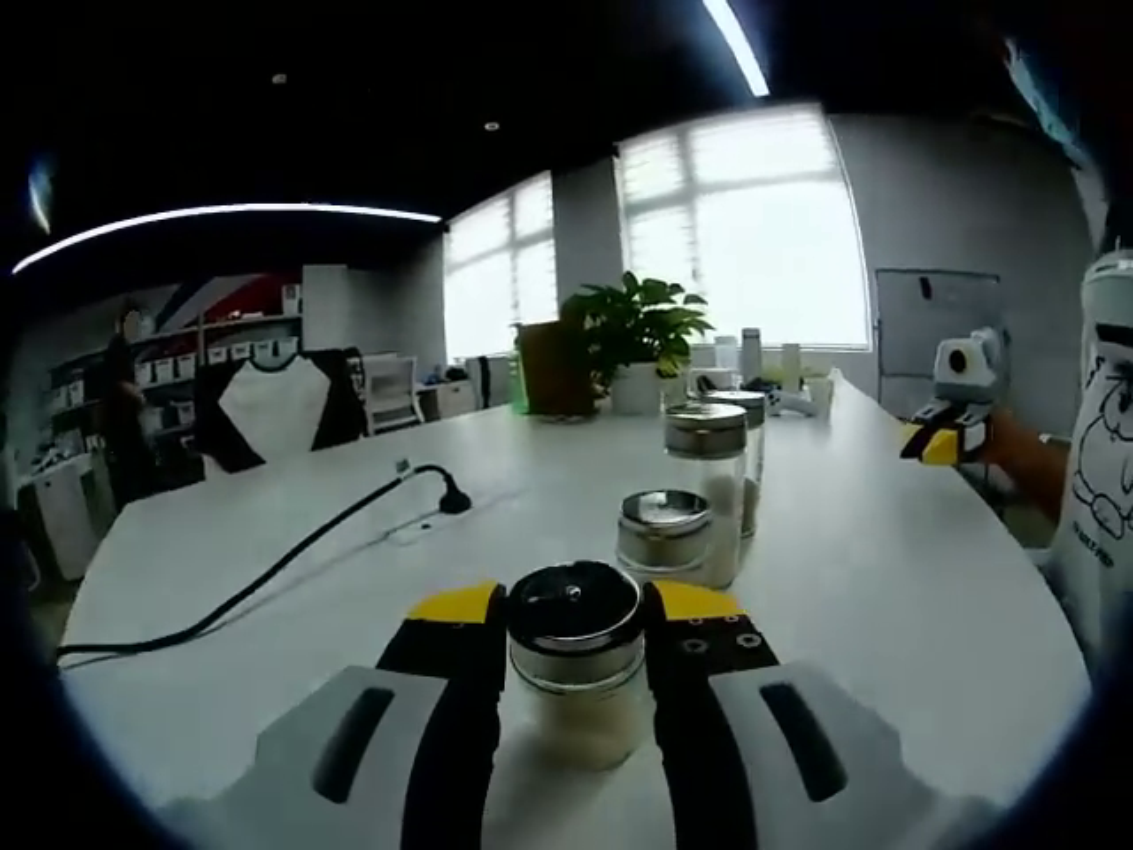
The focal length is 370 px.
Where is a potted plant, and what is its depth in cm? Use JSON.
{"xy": [624, 333], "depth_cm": 91.4}
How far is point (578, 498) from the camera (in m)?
0.423
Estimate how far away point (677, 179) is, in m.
2.286
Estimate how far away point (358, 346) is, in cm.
435.1
